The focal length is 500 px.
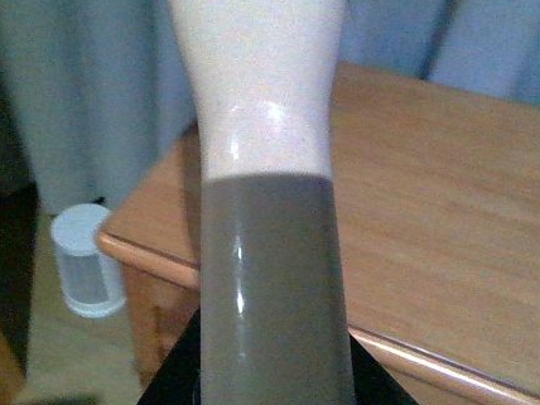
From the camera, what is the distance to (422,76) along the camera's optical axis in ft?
2.181

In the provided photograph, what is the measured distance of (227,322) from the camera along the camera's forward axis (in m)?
0.073

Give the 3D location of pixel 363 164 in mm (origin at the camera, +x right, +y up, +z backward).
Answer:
(89, 36, -498)

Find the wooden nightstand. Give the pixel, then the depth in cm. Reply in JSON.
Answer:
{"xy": [472, 220], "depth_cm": 45.6}

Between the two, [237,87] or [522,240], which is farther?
[522,240]

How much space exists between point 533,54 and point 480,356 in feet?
1.296

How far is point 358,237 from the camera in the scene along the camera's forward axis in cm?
42.4

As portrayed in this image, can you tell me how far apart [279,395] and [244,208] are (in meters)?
0.028

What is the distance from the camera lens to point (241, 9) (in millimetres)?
89

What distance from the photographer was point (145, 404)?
69 mm

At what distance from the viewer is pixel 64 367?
0.703 meters

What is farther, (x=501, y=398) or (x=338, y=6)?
(x=501, y=398)

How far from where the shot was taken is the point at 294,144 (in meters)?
0.084

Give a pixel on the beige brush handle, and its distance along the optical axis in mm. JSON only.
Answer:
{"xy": [256, 57], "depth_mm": 88}

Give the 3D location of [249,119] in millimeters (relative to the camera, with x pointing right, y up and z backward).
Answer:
(-4, 14, -85)

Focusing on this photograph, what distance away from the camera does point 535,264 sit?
0.428 metres

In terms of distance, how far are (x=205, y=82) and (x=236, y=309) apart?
0.042 m

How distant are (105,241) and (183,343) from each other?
0.355 metres

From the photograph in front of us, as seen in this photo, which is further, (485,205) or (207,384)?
(485,205)
